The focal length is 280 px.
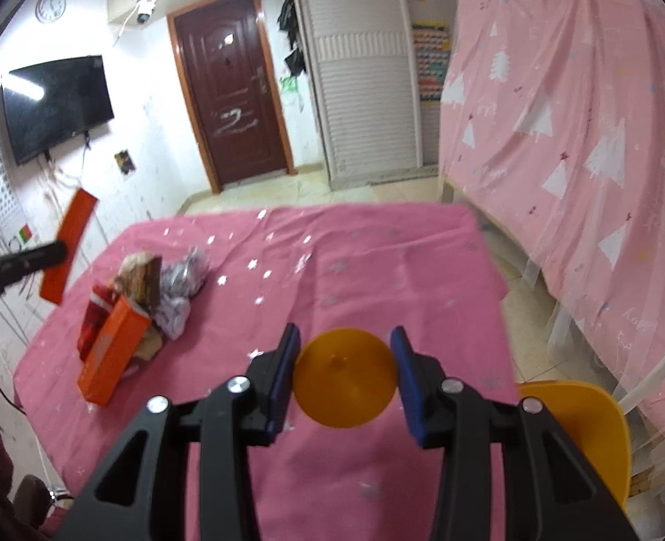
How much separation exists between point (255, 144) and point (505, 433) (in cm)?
282.7

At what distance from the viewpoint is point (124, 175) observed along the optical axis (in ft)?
4.990

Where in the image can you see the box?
(68,245)

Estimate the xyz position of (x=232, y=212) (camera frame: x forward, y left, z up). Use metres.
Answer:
(0.362, 0.139, 0.080)

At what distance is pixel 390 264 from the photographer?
22.8 centimetres

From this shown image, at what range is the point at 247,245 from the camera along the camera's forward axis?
0.291 metres

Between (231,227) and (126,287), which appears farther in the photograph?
(231,227)

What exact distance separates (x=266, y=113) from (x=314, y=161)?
695mm

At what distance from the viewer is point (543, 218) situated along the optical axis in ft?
2.681

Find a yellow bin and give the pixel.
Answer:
(577,434)

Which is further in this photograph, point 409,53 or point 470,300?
point 409,53

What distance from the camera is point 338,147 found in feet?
6.437

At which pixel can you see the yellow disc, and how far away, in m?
[343, 378], 0.100 m

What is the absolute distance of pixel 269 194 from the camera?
7.745 feet

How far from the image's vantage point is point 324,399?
9.8 cm

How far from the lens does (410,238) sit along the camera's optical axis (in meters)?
0.252

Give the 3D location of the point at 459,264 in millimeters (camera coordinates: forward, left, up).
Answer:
(214, -105, 5)

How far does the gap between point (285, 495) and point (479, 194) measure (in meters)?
1.424

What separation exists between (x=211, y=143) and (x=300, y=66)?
4.179ft

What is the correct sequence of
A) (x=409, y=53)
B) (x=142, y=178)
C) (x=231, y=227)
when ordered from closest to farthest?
(x=231, y=227) → (x=409, y=53) → (x=142, y=178)
